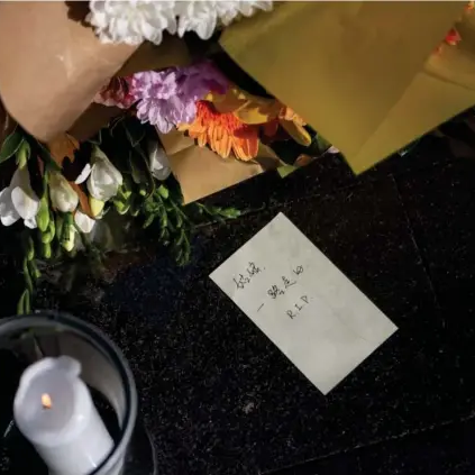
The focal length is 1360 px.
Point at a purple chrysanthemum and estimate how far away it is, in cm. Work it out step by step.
Location: (174, 93)
Opposite edges: (136, 107), (222, 75)
Size in pixels = √((222 − 136)² + (107 − 75)²) = 92 px
Physical size ≈ 6.7 cm
Depth = focal length × physical size / size in pixels = 1360 × 6.7 / 92 = 99.0 cm
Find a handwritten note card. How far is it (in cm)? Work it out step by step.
Location: (302, 303)
Opposite edges: (244, 245), (363, 359)
Size in pixels = √((363 − 244)² + (359 − 245)²) = 165 px
Physical size ≈ 14.7 cm
Depth = focal length × physical size / size in pixels = 1360 × 14.7 / 165 = 121.2 cm
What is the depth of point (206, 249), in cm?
123.4
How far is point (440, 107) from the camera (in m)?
0.956
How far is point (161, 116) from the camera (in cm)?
101.8
